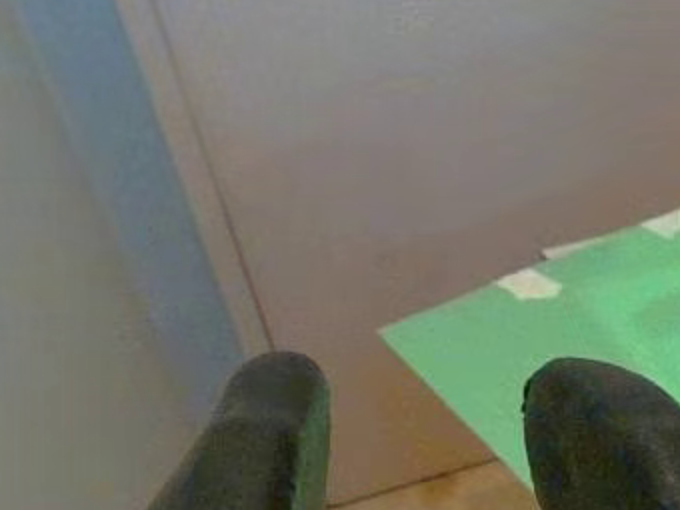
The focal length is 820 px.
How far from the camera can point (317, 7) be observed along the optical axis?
0.90 meters

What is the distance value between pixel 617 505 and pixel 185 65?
0.89 m

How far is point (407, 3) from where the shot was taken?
0.91m

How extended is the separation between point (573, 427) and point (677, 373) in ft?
1.44

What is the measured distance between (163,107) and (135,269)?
199 mm

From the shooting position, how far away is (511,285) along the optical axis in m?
0.62

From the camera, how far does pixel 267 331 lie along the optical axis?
1.05 m

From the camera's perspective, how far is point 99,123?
922mm

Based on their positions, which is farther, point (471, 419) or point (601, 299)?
point (601, 299)

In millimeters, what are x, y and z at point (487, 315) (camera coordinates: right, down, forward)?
(107, 45, 585)

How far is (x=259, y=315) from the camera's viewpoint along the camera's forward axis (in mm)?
1040

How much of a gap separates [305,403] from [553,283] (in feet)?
1.79

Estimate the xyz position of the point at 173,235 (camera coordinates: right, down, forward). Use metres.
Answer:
(-0.197, -0.021, 0.983)

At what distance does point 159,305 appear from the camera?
1016mm

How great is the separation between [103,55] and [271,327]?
38.0 centimetres

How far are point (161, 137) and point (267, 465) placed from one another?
35.48 inches

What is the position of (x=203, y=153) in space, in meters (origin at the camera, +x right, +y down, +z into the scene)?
(-0.154, -0.113, 0.948)

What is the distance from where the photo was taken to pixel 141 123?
3.044 feet

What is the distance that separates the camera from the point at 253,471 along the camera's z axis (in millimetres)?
68
